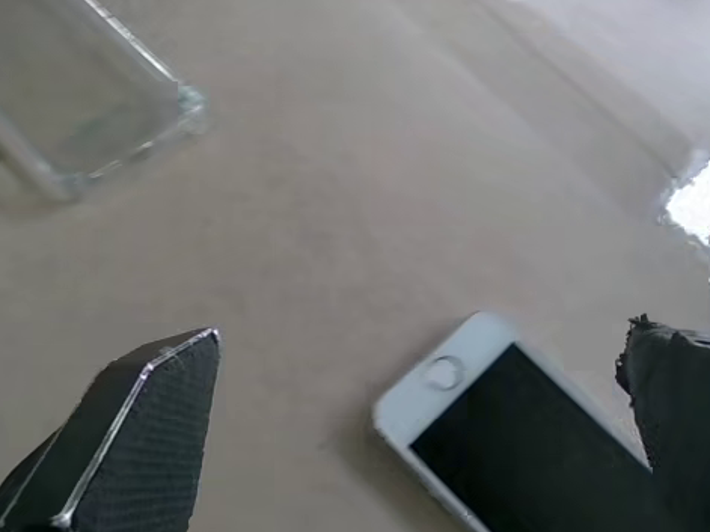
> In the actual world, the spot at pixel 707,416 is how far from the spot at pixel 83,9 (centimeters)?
About 25.3 cm.
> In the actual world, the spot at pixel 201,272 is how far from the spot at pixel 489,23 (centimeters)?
About 17.3 cm.
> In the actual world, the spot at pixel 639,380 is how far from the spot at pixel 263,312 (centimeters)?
About 11.6 cm.
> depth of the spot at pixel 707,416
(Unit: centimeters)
About 7.5 cm.
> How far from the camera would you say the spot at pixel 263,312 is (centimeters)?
About 18.2 cm.
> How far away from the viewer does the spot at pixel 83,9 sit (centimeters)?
About 23.8 cm.
